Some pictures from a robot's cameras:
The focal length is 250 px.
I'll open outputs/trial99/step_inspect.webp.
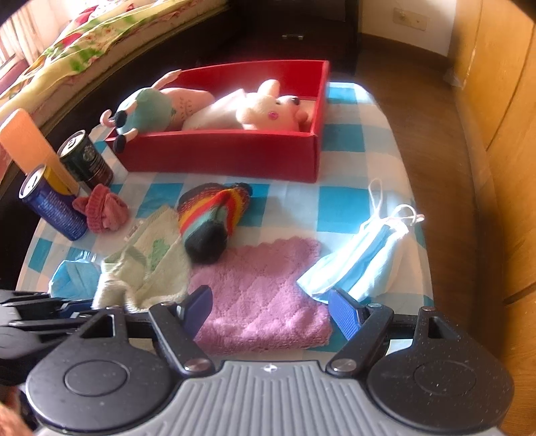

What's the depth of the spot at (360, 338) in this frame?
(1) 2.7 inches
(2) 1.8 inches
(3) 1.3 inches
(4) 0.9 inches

1

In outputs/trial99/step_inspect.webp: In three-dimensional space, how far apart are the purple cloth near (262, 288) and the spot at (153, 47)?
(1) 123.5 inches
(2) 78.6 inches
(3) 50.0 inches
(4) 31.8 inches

4

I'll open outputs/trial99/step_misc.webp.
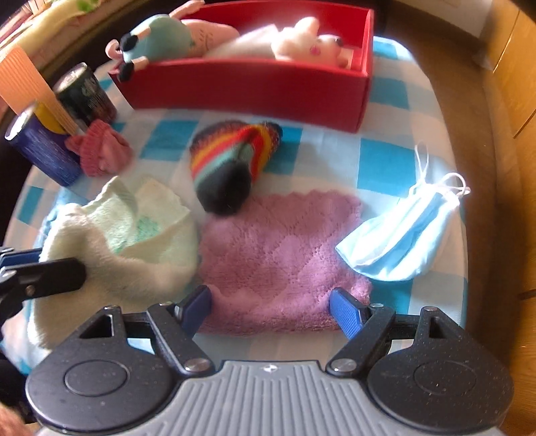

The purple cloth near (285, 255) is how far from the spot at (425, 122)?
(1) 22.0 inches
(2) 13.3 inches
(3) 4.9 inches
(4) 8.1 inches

4

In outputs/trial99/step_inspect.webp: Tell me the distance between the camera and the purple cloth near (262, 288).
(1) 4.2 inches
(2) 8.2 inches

2

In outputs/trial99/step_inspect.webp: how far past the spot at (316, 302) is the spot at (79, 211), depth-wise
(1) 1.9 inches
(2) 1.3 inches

1

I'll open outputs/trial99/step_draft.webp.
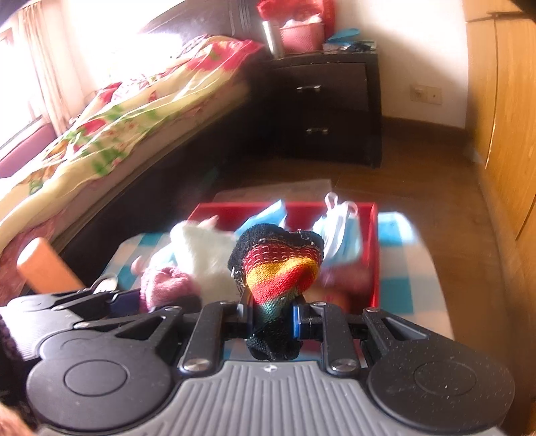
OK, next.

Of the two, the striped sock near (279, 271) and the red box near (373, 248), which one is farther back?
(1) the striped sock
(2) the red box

2

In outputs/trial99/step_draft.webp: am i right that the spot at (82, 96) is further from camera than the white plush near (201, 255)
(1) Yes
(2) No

1

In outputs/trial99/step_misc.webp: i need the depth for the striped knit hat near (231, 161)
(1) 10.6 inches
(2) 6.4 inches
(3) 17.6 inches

2

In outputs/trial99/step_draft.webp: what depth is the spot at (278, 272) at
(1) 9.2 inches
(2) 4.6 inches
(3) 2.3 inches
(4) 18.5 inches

2

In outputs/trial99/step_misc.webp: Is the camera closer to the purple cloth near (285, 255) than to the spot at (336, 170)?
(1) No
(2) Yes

2

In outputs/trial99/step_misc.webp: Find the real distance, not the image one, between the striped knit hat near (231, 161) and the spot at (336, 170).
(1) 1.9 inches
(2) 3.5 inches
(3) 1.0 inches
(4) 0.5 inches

2

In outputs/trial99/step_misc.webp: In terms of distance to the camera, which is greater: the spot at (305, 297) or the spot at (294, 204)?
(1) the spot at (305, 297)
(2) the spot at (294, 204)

2

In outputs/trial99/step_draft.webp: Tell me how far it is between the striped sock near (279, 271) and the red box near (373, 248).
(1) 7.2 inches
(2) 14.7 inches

1

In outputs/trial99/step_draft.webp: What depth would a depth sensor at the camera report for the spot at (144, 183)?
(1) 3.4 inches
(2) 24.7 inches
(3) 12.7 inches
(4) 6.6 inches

2

